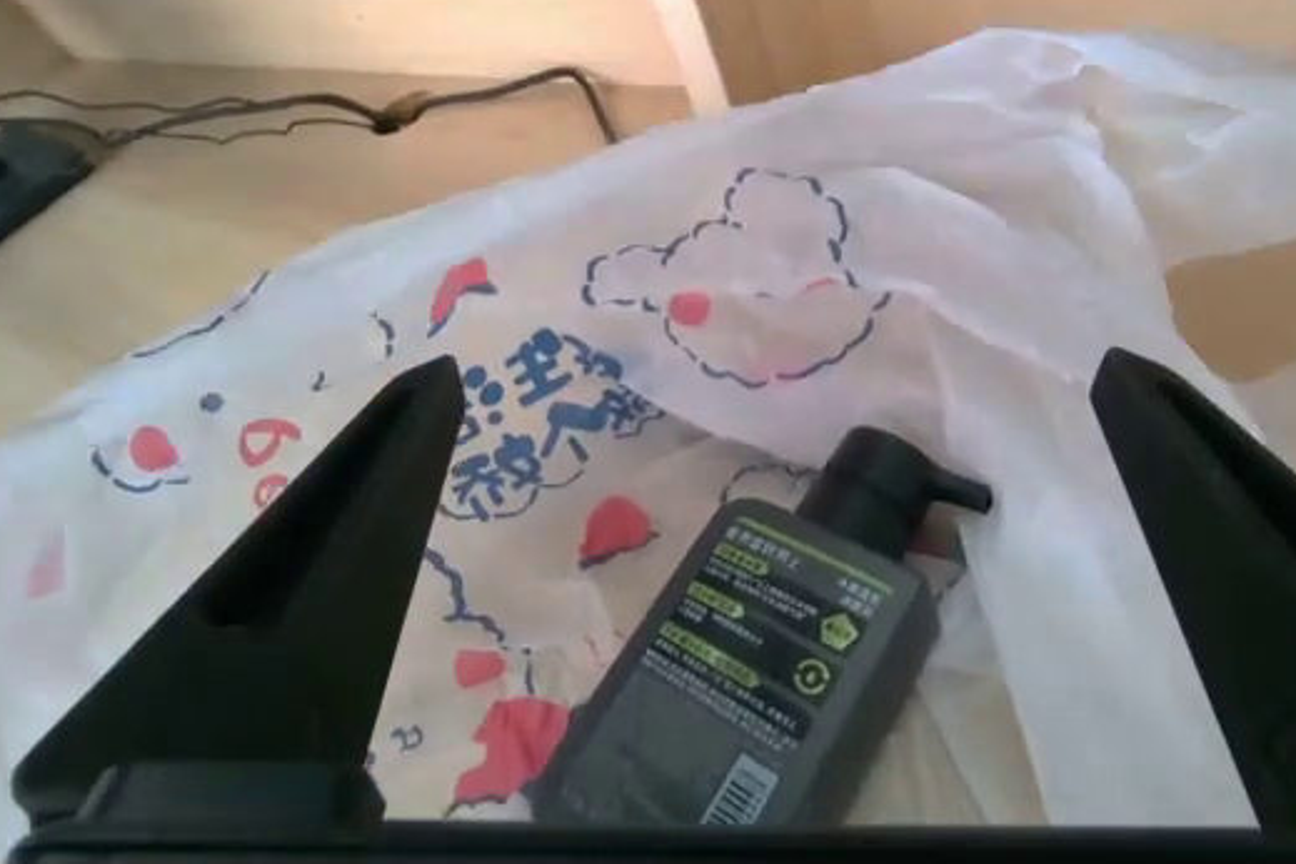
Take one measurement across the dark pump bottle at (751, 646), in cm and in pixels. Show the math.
True size ≈ 6.7 cm
Edges: (660, 596), (889, 723)
Apparent size = sqrt((889 - 660)^2 + (723 - 596)^2) = 262 px
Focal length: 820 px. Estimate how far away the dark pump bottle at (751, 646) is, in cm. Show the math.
Depth = focal length * true size / apparent size = 820 * 6.7 / 262 = 21.0 cm
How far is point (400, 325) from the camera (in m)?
0.21
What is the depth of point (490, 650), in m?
0.26
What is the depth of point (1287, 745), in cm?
7.9
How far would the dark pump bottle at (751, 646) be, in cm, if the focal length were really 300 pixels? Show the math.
Depth = focal length * true size / apparent size = 300 * 6.7 / 262 = 7.7 cm
